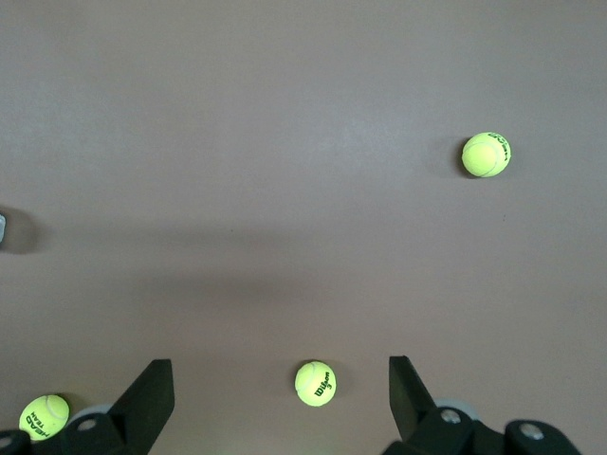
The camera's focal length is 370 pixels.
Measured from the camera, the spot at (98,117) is 58.4 cm away.
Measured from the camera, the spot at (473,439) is 9.8 cm away.
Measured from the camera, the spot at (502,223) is 60.1 cm away.
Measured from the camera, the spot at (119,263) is 61.8 cm away.
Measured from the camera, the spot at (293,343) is 63.6 cm away.
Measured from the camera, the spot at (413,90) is 57.2 cm away.
